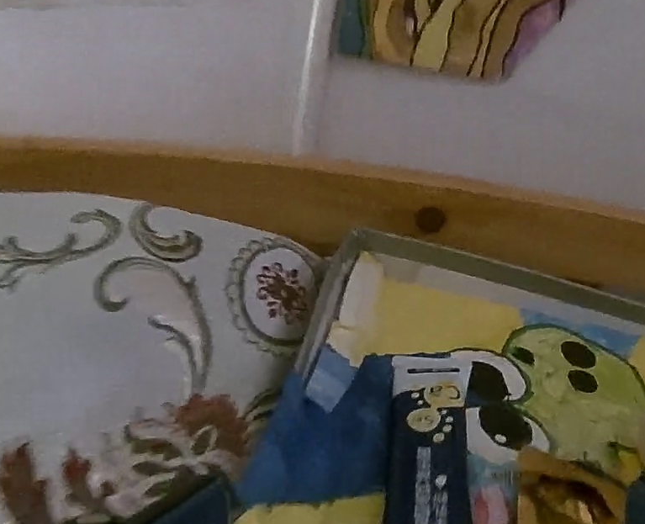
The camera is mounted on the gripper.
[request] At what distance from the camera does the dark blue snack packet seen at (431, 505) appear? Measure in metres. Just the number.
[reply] 0.255
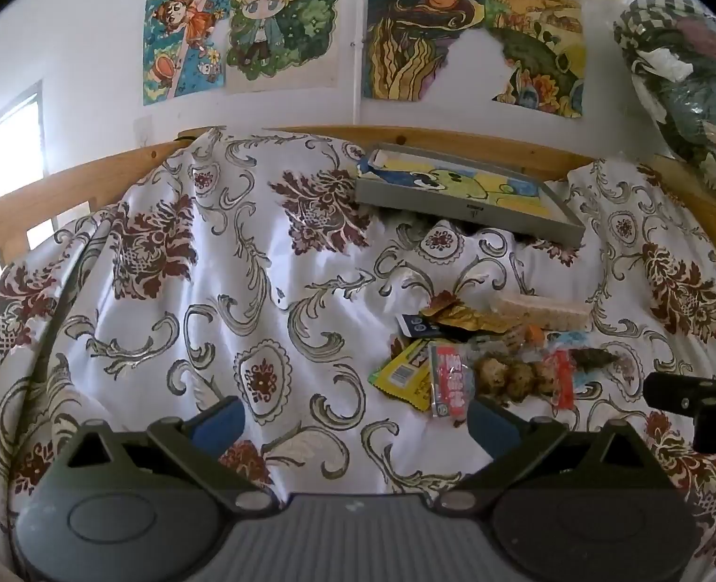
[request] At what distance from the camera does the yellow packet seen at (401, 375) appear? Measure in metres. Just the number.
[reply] 0.300
